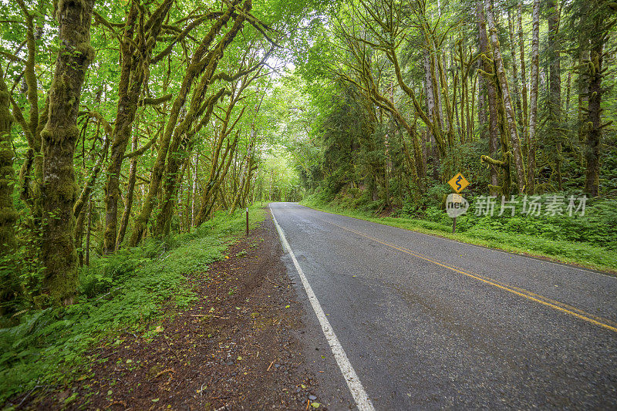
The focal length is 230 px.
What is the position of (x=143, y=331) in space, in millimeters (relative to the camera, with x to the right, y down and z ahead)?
(-2109, 1612, 2891)

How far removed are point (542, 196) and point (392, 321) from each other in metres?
10.4

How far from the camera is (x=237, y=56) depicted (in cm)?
964

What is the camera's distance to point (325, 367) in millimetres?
2365

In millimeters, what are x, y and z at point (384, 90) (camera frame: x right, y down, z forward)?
(6794, -10278, 20281)

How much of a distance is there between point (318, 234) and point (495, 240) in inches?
250

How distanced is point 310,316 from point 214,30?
24.1 feet

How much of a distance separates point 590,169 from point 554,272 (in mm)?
7436

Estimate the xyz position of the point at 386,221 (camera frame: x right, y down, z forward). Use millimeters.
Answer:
(4609, 963, 13484)

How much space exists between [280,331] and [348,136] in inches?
709

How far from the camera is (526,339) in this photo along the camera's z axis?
8.83 feet

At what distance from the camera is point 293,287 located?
4328 mm

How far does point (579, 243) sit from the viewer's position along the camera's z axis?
23.1ft

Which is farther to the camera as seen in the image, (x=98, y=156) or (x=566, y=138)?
(x=566, y=138)

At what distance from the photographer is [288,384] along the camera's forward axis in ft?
7.13

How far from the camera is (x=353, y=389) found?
208cm

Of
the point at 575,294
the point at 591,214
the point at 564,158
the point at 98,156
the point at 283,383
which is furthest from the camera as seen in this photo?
the point at 564,158

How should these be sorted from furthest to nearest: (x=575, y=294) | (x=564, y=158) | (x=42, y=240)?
(x=564, y=158) → (x=575, y=294) → (x=42, y=240)

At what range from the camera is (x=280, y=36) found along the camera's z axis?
781cm

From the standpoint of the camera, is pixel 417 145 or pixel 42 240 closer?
pixel 42 240

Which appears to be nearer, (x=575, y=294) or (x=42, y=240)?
(x=42, y=240)

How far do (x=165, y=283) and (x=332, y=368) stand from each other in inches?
136

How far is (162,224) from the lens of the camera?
712 cm
